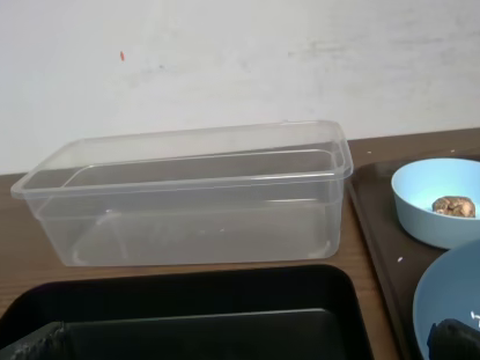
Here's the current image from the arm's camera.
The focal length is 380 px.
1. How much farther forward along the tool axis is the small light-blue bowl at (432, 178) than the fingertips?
About 0.310 meters
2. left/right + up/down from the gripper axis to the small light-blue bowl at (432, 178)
0.194 meters right; 0.078 meters down
